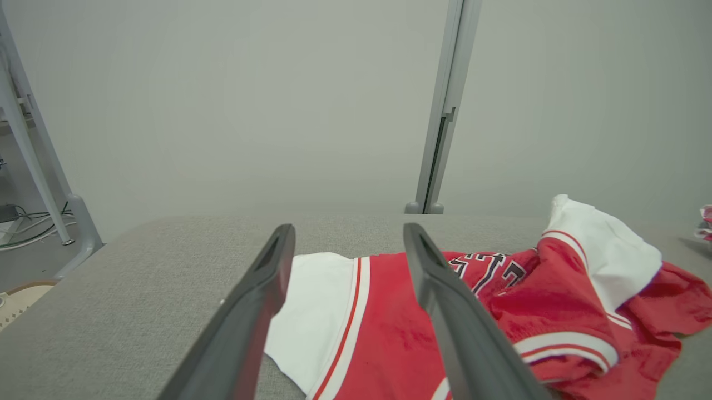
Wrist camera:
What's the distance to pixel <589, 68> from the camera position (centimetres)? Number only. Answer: 63.8
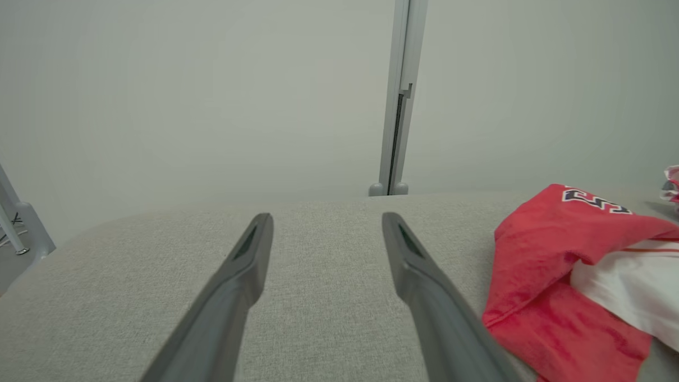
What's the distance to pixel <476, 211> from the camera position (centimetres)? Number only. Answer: 40.1
